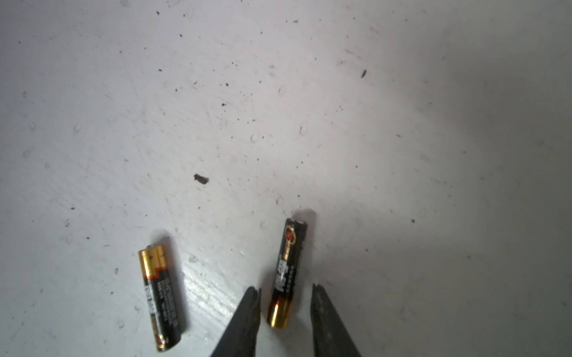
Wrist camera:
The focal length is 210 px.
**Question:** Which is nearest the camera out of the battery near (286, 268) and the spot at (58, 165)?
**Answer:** The nearer one is the battery near (286, 268).

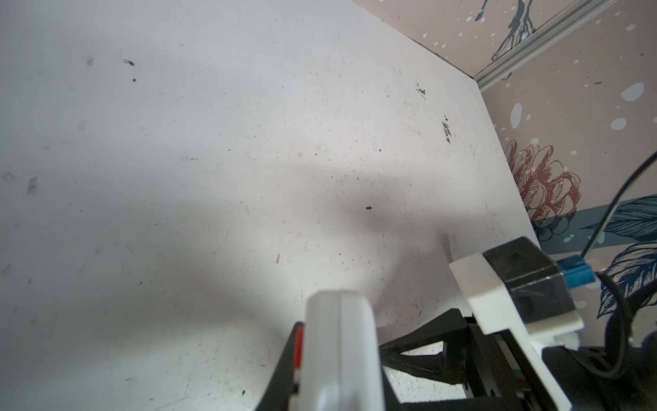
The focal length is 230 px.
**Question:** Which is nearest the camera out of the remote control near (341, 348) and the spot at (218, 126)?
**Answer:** The nearer one is the remote control near (341, 348).

